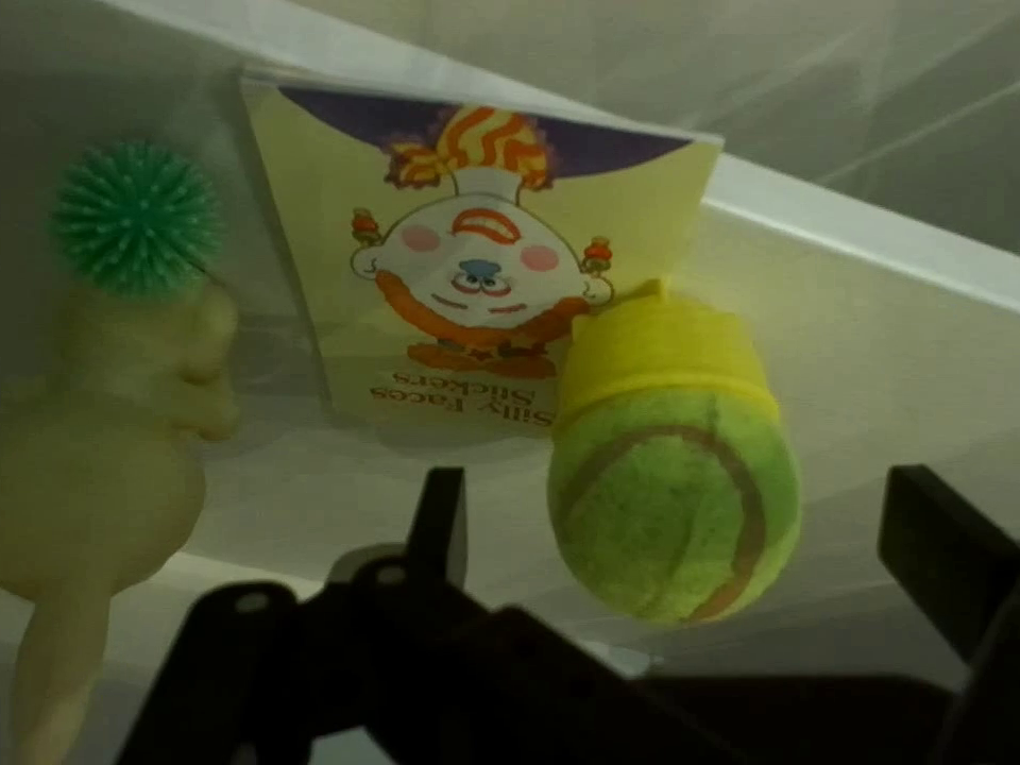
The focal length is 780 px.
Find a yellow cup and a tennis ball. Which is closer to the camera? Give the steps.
Yellow cup: at (668, 345), depth ≈ 19.3 cm
Tennis ball: at (678, 499), depth ≈ 16.4 cm
Depths: 16.4 < 19.3
Closer: tennis ball
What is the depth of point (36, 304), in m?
0.257
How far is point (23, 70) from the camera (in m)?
0.174
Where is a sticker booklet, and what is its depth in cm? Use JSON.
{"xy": [486, 256], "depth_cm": 20.4}
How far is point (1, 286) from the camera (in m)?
0.251
